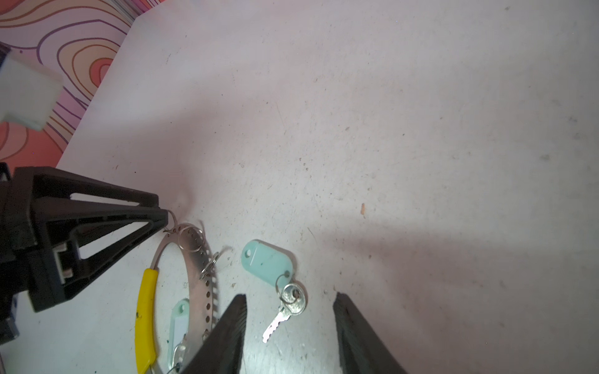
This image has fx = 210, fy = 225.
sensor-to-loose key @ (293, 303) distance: 0.140 m.
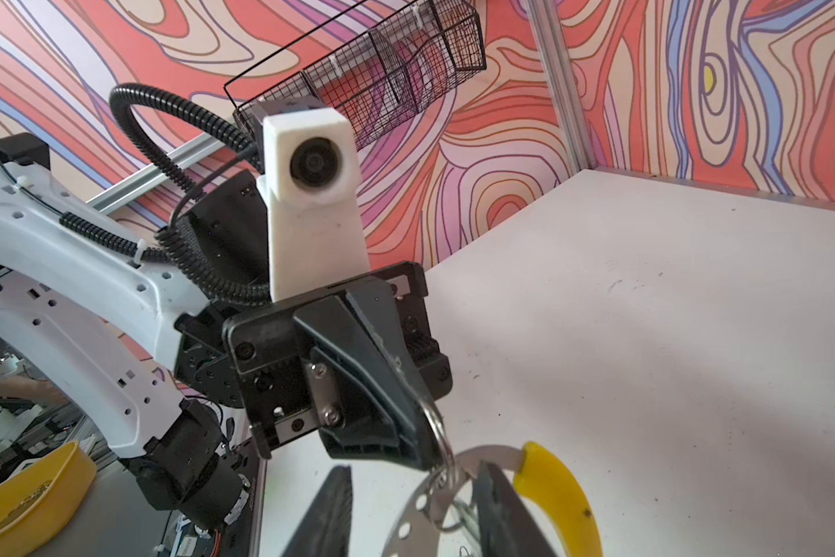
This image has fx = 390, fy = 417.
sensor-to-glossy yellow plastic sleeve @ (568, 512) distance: 0.112 m.
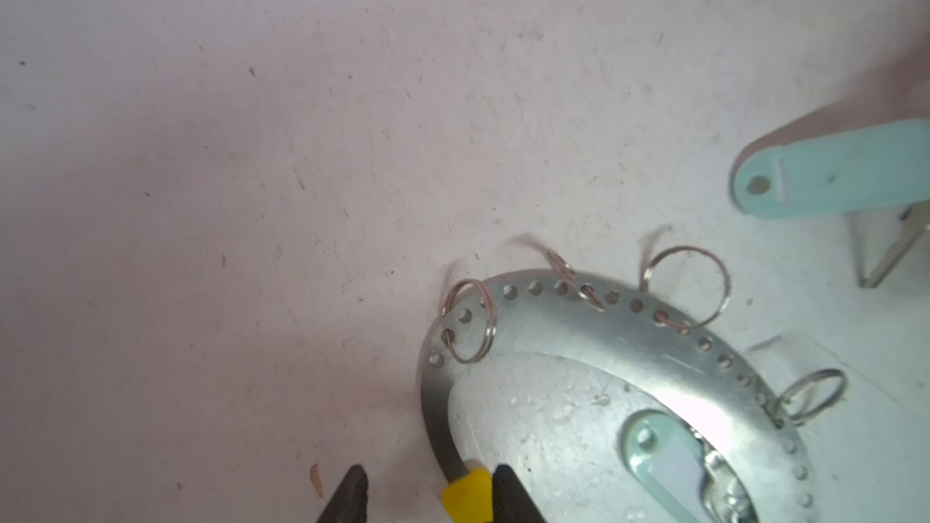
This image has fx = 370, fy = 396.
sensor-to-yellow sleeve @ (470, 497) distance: 0.114 m.
